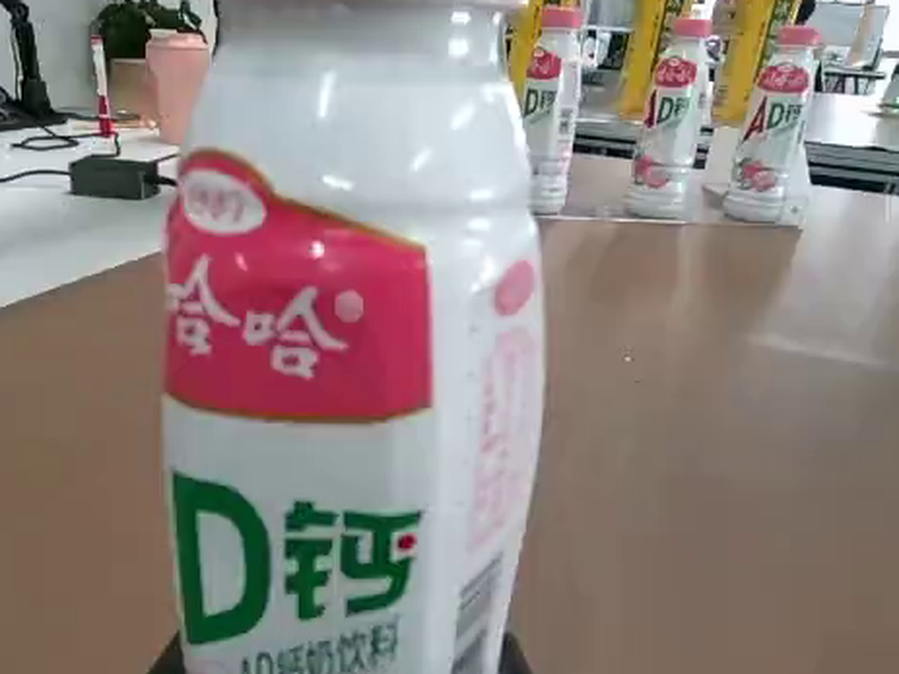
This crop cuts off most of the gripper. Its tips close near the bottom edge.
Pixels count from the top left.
Operator: Could you tell me the side and height adjustment to line the gripper up with the drink bottle?
Robot: Right by 5 mm, then up by 59 mm
Operator: distance camera the drink bottle
Robot: 81 mm
